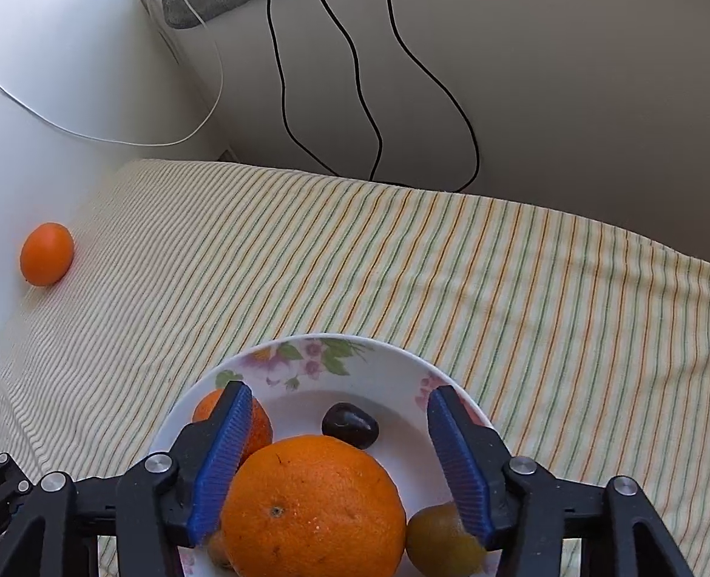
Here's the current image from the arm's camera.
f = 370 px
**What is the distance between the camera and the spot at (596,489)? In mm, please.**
68 mm

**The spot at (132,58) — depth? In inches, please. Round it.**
15 in

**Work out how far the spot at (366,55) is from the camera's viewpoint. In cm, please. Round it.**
32 cm

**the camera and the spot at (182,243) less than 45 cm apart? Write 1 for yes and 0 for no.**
1

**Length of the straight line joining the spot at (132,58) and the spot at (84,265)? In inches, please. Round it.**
12 in

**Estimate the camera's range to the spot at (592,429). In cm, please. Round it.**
15 cm

